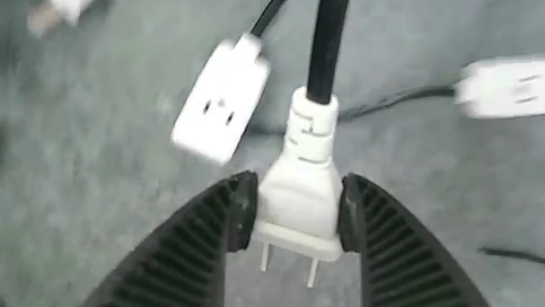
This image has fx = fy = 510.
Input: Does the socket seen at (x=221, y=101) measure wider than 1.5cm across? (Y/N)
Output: Y
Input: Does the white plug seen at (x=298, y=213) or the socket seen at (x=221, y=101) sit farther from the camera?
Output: The socket
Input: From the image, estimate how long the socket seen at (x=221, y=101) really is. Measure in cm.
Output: 6.5cm
